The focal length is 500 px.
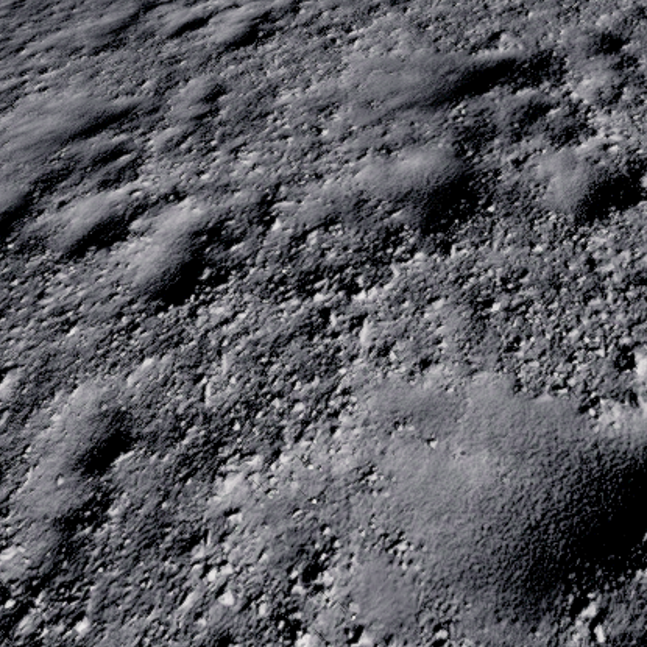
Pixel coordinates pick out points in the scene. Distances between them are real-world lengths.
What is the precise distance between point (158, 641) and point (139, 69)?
20.5 feet

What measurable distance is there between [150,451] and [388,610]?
1.59 metres

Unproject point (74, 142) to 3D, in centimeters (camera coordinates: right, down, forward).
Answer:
(-273, -198, 525)

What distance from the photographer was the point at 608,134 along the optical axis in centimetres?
423

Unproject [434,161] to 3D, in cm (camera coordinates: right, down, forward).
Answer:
(95, -141, 432)

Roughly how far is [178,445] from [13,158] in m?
4.19

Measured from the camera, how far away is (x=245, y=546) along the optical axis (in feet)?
8.66

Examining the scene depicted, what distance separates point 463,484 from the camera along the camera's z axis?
8.89ft

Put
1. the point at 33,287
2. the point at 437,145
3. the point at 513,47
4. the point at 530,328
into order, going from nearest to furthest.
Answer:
1. the point at 530,328
2. the point at 33,287
3. the point at 437,145
4. the point at 513,47

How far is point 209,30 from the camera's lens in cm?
655

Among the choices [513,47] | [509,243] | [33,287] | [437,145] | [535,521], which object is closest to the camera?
[535,521]

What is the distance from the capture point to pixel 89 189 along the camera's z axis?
469cm

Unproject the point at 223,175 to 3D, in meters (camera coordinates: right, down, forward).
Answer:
(-0.94, -1.39, 4.57)

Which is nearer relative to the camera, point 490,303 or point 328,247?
point 490,303

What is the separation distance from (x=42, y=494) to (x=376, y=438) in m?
2.00

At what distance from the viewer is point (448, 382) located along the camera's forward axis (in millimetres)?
3066

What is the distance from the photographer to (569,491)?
2.63m

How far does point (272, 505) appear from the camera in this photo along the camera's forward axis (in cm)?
275

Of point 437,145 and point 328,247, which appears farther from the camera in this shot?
point 437,145

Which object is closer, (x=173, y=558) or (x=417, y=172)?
(x=173, y=558)

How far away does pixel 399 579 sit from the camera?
248cm

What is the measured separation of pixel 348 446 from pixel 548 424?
43.7 inches

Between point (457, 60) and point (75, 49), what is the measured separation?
525cm
